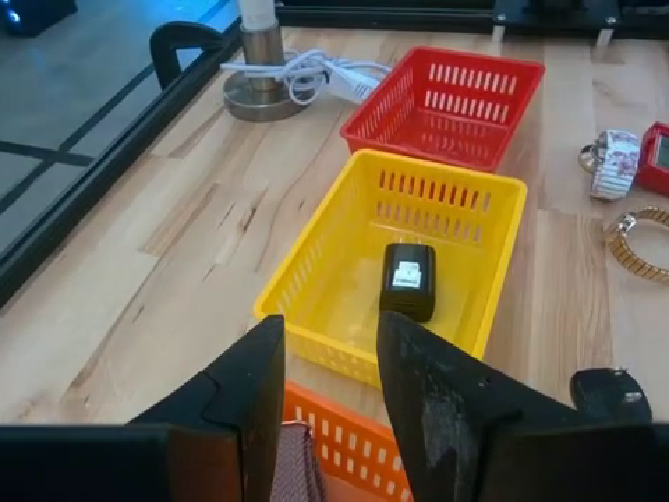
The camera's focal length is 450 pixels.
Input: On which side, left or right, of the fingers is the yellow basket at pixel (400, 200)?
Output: right
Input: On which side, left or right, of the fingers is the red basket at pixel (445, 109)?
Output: right
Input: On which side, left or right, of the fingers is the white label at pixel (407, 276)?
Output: right
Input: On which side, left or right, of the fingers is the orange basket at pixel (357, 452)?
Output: right
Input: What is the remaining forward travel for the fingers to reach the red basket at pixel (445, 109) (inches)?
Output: 14 inches
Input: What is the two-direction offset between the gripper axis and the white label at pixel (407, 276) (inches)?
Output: right 2 inches, then down 2 inches
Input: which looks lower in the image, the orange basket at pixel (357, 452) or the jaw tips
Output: the orange basket at pixel (357, 452)
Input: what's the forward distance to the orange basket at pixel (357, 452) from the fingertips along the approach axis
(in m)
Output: 0.07 meters
